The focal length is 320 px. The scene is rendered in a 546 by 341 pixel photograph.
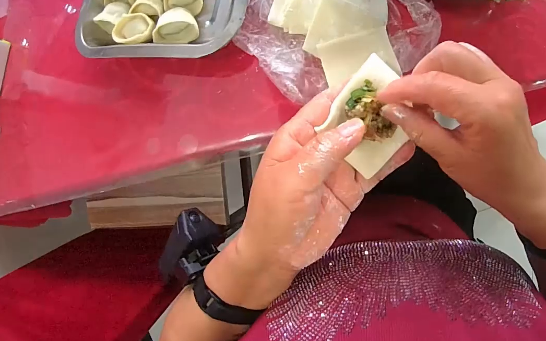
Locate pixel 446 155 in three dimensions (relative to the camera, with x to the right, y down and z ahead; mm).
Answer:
(94, -7, 157)

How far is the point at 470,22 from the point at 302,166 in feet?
0.774

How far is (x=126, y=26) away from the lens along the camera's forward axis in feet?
0.942

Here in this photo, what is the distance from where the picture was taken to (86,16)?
0.292 m

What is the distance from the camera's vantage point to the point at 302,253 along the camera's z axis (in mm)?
201

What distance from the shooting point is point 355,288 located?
20.3 cm

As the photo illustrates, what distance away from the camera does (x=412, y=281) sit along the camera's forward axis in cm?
19.8

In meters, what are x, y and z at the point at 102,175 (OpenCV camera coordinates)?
(-0.197, 0.009, 0.331)

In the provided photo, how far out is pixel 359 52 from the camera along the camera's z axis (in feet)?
0.816

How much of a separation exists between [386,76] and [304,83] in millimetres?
92

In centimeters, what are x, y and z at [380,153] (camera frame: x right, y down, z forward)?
(6.8, -1.0, 19.4)

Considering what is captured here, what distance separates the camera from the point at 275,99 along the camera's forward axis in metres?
0.285

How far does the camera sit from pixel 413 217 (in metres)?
0.345

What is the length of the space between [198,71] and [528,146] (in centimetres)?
28.0

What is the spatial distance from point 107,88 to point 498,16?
1.407 ft

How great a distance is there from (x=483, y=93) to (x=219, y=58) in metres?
0.237

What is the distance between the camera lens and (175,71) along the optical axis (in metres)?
0.303
